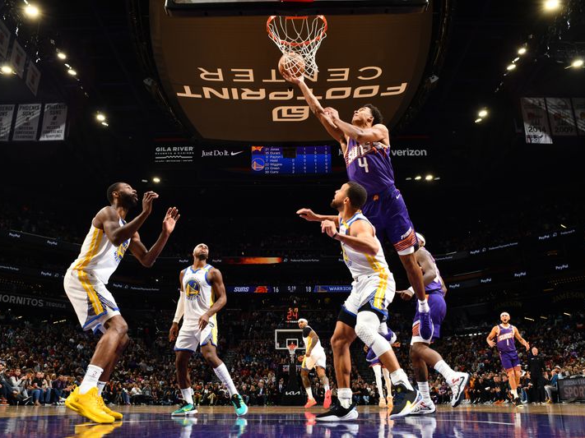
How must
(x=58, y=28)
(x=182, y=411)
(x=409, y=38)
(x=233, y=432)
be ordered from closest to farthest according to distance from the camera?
(x=233, y=432) < (x=182, y=411) < (x=409, y=38) < (x=58, y=28)

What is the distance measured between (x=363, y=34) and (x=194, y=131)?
627cm

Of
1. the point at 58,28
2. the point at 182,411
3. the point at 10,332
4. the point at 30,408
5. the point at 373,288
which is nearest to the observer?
the point at 373,288

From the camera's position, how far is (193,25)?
11.7 metres

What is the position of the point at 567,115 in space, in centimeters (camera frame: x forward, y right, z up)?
(1818, 1043, 393)

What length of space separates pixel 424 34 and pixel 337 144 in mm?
8264

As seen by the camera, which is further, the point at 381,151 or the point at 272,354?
the point at 272,354

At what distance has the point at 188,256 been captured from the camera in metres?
31.9

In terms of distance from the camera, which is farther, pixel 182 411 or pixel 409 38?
pixel 409 38

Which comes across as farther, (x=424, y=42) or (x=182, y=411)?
(x=424, y=42)

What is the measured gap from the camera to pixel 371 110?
5373mm

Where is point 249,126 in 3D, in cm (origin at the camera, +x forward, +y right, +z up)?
(1534, -137, 297)

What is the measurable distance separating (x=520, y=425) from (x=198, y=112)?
1263cm

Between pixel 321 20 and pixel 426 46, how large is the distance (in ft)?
9.78

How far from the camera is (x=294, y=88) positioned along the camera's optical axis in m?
14.1

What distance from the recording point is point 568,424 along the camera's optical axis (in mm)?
3988

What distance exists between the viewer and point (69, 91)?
19696 mm

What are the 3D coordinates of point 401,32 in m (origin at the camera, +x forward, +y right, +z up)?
(12.06, 2.75, 4.70)

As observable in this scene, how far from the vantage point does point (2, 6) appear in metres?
14.2

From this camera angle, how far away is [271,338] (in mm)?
28378

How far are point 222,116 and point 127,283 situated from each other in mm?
21125

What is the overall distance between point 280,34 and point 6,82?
47.6 ft

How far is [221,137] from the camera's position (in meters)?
15.8
